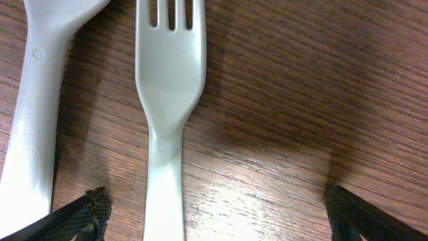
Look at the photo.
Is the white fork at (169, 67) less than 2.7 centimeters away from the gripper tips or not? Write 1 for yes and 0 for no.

0

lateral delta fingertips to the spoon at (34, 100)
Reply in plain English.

The horizontal offset in the image from the tool tip to the spoon at (34, 100) is 0.065 meters to the left.

